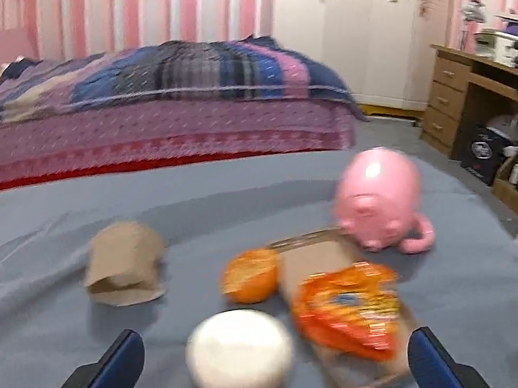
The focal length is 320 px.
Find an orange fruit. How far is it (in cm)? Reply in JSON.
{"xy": [249, 275], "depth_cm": 21.5}
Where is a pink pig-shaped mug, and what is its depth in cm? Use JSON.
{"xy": [379, 199], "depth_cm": 24.4}
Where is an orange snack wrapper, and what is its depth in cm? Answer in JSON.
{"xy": [348, 309], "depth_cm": 19.4}
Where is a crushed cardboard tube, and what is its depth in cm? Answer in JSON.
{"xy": [124, 265], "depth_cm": 19.8}
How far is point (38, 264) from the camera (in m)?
0.224
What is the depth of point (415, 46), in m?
2.171
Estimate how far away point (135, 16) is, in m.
2.134
